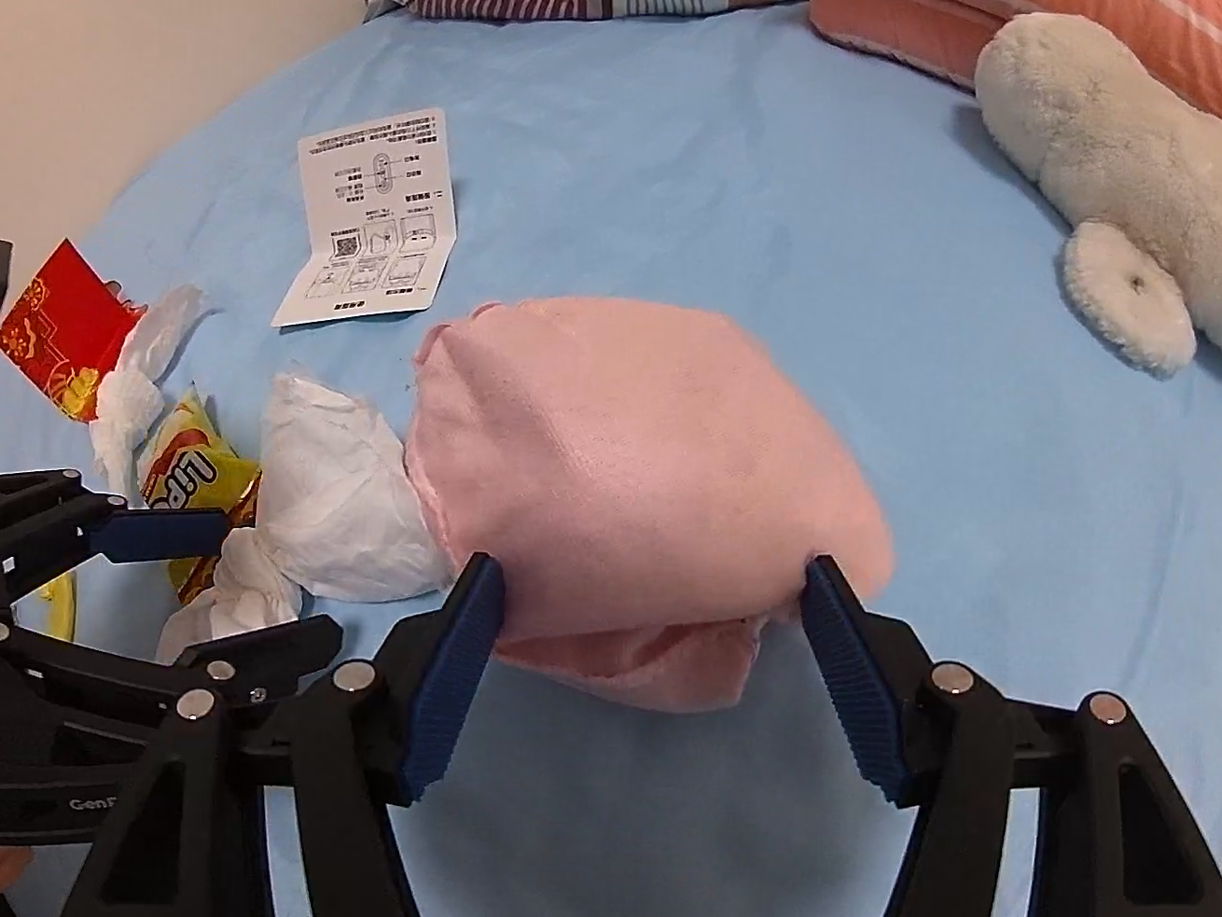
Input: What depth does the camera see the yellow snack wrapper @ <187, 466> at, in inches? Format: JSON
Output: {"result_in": 6.6}
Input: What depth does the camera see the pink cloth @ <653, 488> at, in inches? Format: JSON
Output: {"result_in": 4.1}
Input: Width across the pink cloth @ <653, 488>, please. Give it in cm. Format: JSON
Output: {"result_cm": 7.6}
